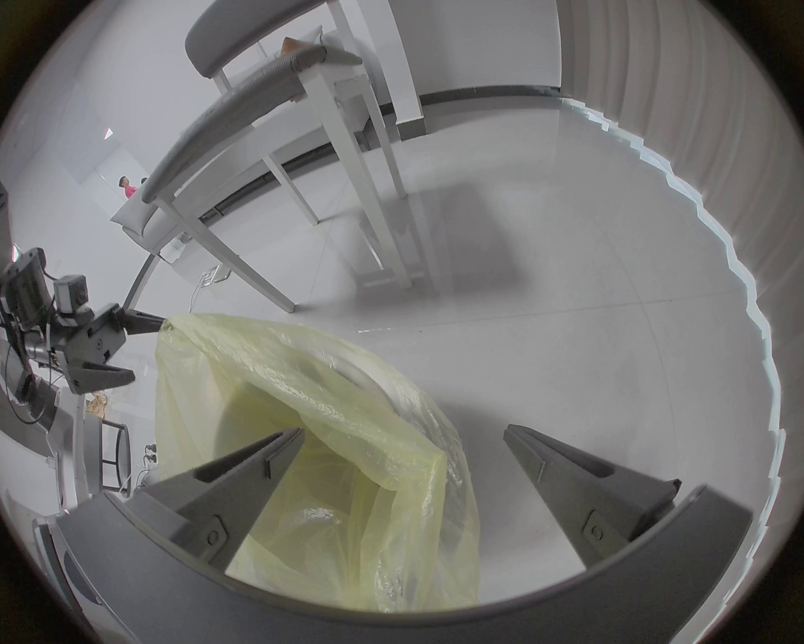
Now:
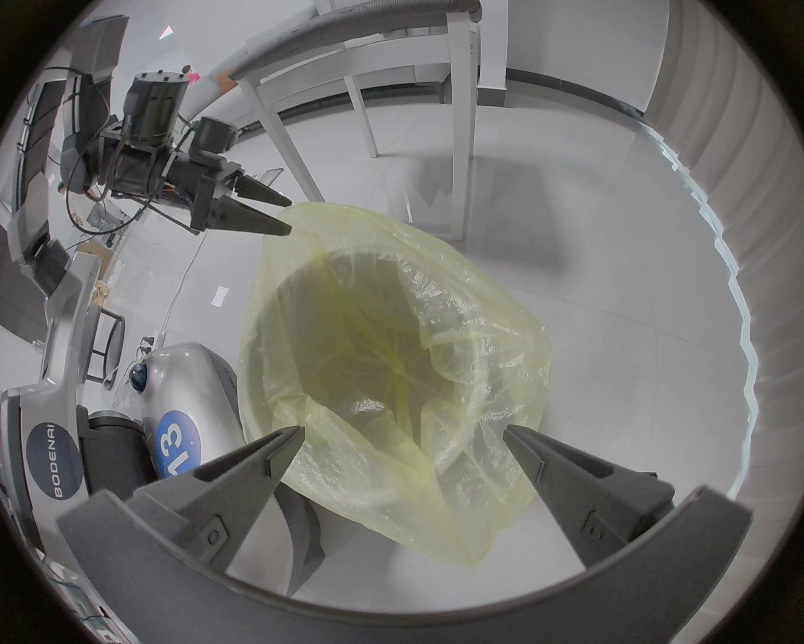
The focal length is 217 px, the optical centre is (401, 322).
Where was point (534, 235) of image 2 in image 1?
[485, 256]
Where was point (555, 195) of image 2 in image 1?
[496, 206]
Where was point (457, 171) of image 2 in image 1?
[379, 226]
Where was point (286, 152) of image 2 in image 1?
[216, 251]
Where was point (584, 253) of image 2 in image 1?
[541, 255]
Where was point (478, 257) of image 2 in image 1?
[433, 299]
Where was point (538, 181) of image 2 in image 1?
[476, 198]
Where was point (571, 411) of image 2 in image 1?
[575, 430]
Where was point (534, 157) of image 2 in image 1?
[466, 174]
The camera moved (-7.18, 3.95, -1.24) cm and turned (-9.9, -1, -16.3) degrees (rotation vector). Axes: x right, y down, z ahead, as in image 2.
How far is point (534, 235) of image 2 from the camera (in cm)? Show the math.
In image 1: (485, 256)
Lens distortion: too large to triangulate
Depth: about 44.3 cm
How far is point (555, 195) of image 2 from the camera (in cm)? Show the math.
In image 1: (496, 206)
Lens distortion: too large to triangulate
Depth: about 47.9 cm
